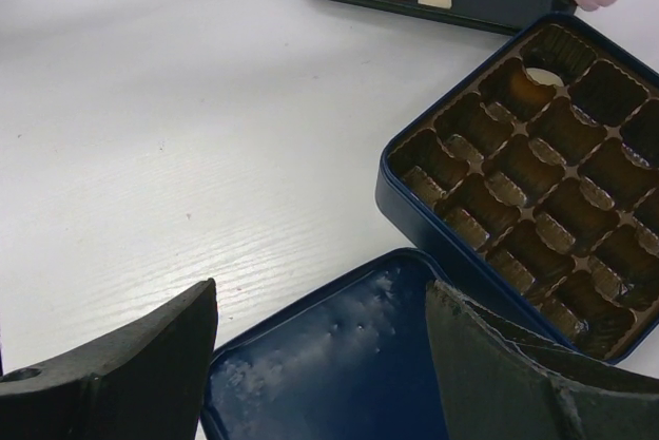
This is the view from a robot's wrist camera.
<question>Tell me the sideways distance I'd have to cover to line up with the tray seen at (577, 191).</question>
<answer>Right 0.162 m.</answer>
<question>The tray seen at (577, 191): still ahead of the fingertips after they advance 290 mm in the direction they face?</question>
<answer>No.</answer>
